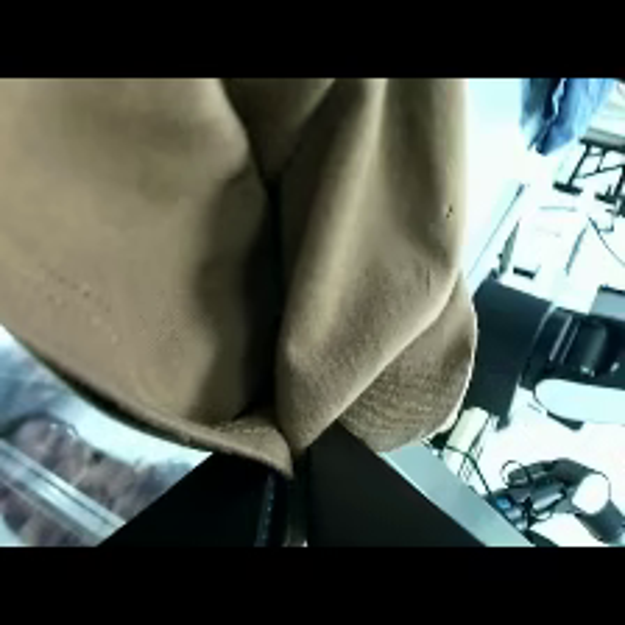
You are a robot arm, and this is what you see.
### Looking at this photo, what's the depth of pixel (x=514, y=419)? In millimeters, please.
Approx. 686 mm

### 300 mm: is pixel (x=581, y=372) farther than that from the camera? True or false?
True

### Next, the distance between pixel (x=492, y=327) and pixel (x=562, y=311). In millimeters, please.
Approx. 71 mm

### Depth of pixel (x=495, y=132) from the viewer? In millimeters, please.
Approx. 562 mm

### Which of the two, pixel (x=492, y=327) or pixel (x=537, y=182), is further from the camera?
Pixel (x=537, y=182)

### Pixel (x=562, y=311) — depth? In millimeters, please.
Approx. 637 mm

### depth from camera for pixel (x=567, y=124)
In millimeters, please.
Approx. 699 mm

